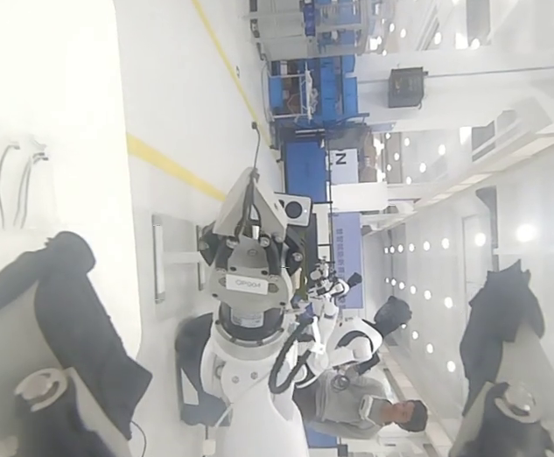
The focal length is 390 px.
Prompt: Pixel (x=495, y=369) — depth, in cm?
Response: ~8.8cm.

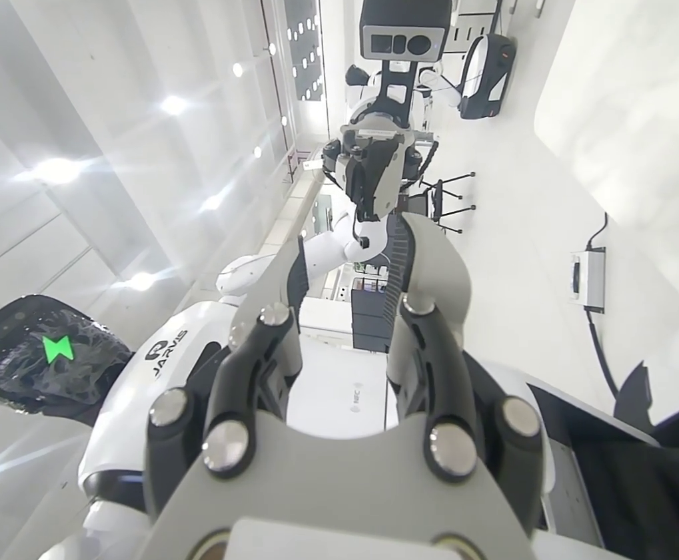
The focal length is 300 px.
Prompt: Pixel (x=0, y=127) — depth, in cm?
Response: ~262.9cm.

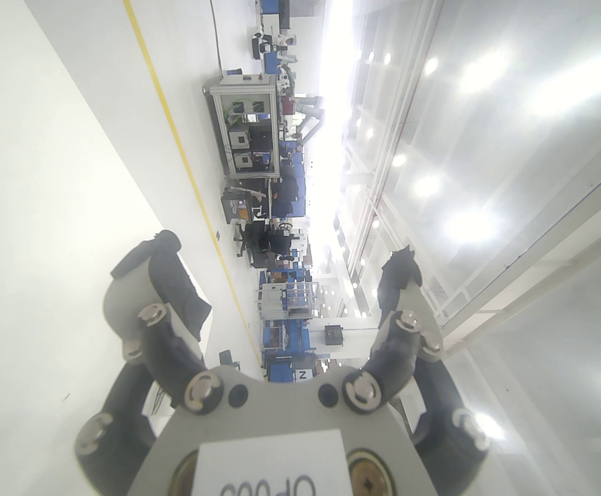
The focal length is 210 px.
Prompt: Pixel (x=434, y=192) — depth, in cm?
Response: ~411.4cm.

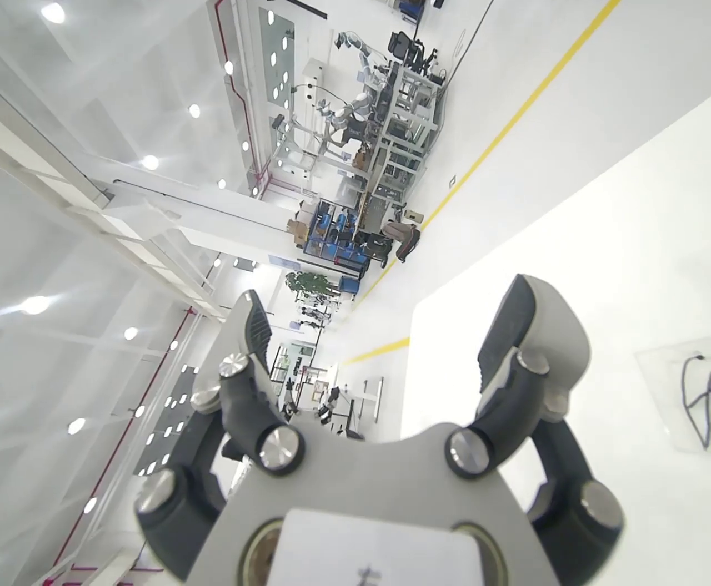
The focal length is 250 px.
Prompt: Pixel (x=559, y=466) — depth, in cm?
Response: ~6.9cm.

